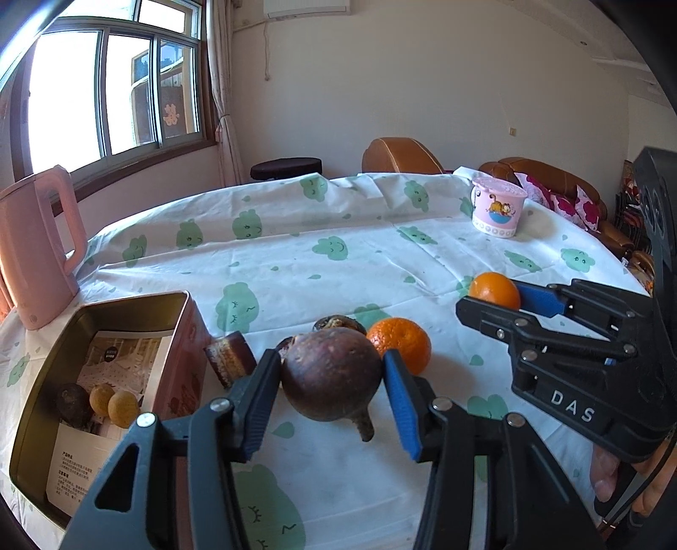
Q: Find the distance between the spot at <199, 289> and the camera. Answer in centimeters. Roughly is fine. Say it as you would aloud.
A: Twenty-five centimetres
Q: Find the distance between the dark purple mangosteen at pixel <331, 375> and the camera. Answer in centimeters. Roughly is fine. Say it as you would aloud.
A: Ten centimetres
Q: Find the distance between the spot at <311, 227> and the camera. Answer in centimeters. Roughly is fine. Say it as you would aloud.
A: Thirty-seven centimetres
